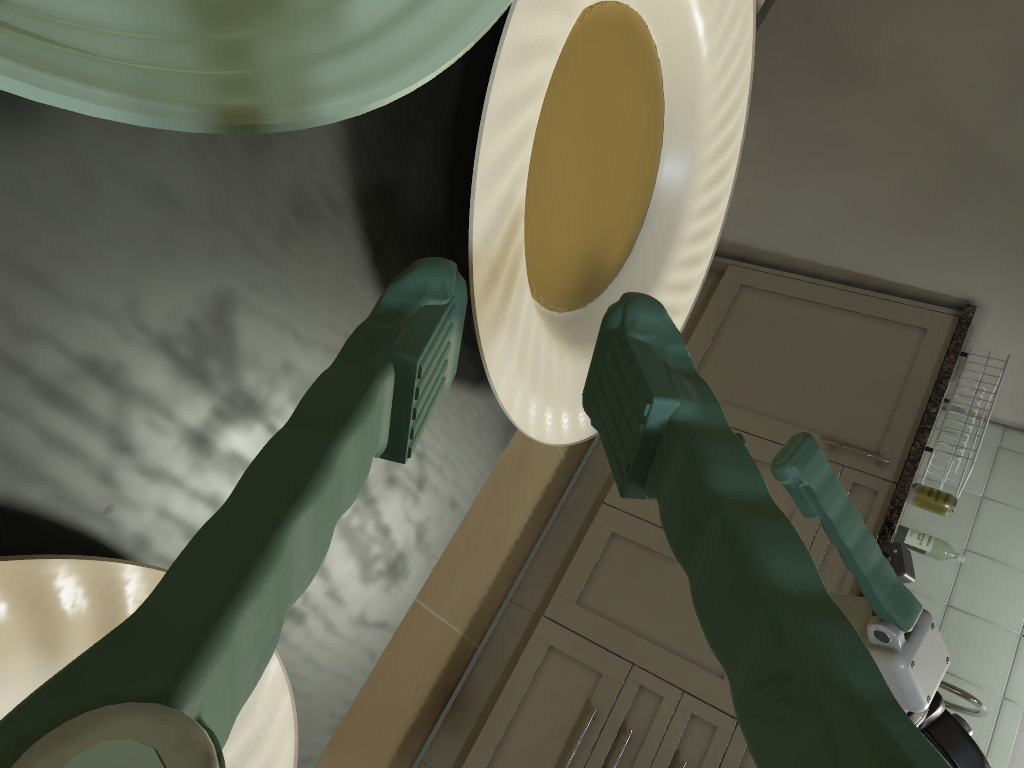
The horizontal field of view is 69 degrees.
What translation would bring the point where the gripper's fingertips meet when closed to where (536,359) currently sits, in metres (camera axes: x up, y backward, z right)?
(0.000, -0.128, 0.006)

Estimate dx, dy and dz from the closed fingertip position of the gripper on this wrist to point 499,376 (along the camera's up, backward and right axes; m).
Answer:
(-0.008, -0.103, -0.008)

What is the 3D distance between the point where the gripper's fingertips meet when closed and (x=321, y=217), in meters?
0.089

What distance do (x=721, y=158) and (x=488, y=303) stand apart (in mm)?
219

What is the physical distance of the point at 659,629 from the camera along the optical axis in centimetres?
202.4

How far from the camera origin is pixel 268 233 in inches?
8.34

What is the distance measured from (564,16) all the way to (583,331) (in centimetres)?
15.3

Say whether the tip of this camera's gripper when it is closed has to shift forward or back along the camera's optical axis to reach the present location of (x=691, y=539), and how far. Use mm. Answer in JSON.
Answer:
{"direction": "back", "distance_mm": 47}

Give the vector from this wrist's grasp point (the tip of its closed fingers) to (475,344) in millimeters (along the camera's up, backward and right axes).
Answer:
(7, -141, -19)

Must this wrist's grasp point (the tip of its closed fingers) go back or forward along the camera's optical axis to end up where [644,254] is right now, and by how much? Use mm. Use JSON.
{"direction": "forward", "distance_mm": 228}

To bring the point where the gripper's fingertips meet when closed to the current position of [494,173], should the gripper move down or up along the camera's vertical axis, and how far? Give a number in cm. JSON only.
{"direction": "up", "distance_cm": 5.7}

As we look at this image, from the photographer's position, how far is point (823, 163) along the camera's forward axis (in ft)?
6.826

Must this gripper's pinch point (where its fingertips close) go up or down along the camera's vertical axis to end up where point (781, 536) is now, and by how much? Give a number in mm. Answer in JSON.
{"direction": "down", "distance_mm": 34}

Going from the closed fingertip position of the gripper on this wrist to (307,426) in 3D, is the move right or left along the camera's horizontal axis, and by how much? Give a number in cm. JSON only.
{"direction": "left", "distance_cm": 3.6}

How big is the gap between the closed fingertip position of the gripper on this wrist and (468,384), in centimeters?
14.8

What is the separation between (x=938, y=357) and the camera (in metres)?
2.195

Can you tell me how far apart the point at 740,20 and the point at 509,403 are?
0.765ft

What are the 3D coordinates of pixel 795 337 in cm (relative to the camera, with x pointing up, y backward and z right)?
(14.9, -237.8, 90.9)

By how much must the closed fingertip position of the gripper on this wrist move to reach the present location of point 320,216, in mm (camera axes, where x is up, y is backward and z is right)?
(41, -49, -62)

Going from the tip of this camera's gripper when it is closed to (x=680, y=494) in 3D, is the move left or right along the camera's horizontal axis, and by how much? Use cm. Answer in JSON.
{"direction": "right", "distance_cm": 2.7}
